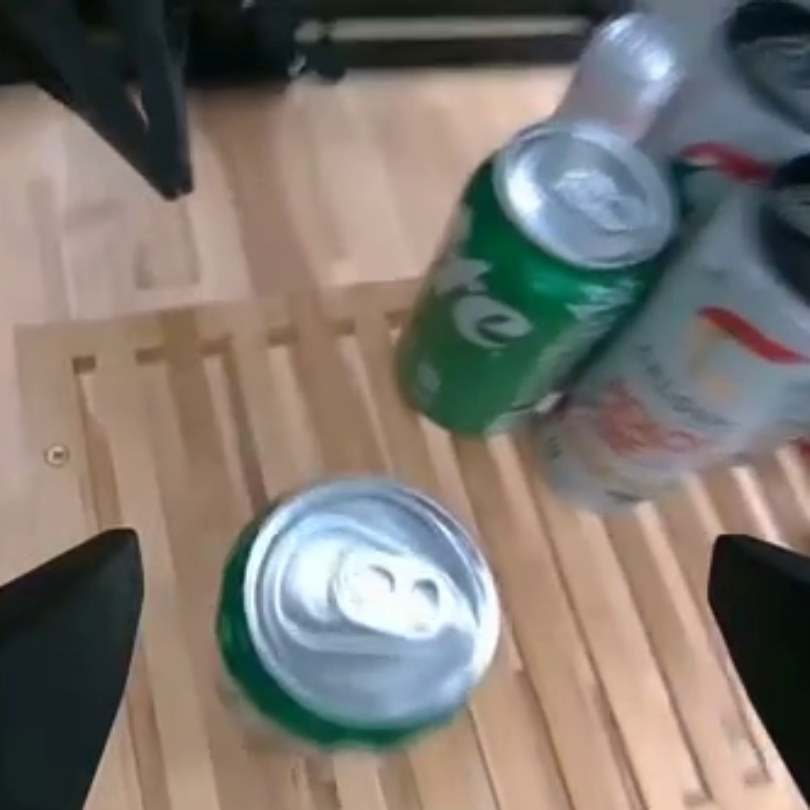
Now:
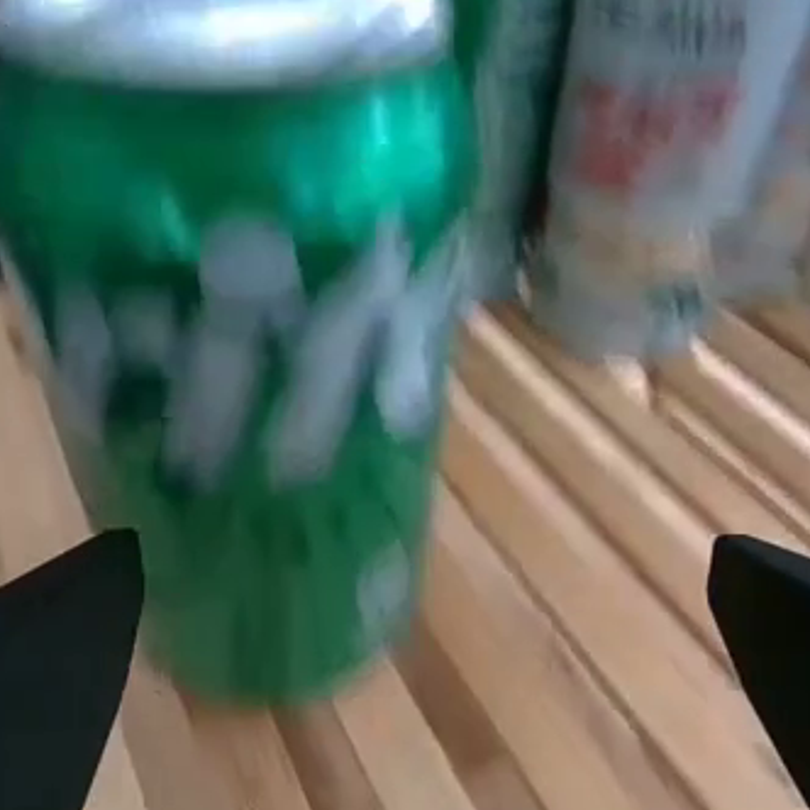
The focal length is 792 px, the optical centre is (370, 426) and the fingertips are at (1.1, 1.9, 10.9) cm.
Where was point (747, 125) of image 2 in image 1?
[710, 454]
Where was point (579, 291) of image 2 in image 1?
[567, 470]
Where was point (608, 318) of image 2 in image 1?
[581, 490]
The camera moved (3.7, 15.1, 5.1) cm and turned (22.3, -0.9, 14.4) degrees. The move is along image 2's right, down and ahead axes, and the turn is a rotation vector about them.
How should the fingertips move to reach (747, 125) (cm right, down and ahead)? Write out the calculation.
Match in image 1: (710, 454)
Lens distortion: small
Corrected for the turn = (710, 454) rotated by (-22.3, 0.9, -14.4) degrees = (787, 682)
Parallax in y = 682 - 125 = 557 px
Pixels from centre = 682 - 426 = 256 px
Depth = (focal length * move down - pixels from centre * move ahead) / parallax = (792 * 15.1 - 256 * 5.1) / 557 = (11959.2 - 1305.6) / 557 = 10653.6 / 557 = 19.1 cm
Right of the camera = (x - centre x) * depth / focal length = (747 - 370) * 19.1 / 792 = 9.1 cm
Down from the camera = (y - centre y) * depth / focal length = (125 - 426) * 19.1 / 792 = -7.3 cm
Offset = (right, down, depth) - fingertips = (9.1, -7.3, 19.1) - (1.1, 1.9, 10.9) = (8.0, -9.2, 8.2) cm
Is that point where the fingertips would close? no
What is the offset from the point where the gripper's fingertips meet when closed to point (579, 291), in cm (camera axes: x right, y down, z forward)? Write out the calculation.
Match in image 1: (567, 470)
Lens distortion: small
Corrected for the turn = (567, 470) rotated by (-22.3, 0.9, -14.4) degrees = (645, 740)
Parallax in y = 740 - 291 = 449 px
Pixels from centre = 740 - 426 = 314 px
Depth = (focal length * move down - pixels from centre * move ahead) / parallax = (792 * 15.1 - 314 * 5.1) / 449 = (11959.2 - 1601.4) / 449 = 10357.8 / 449 = 23.1 cm
Right of the camera = (x - centre x) * depth / focal length = (579 - 370) * 23.1 / 792 = 6.1 cm
Down from the camera = (y - centre y) * depth / focal length = (291 - 426) * 23.1 / 792 = -3.9 cm
Offset = (right, down, depth) - fingertips = (6.1, -3.9, 23.1) - (1.1, 1.9, 10.9) = (5.0, -5.8, 12.2) cm
Is that point where the fingertips would close? no
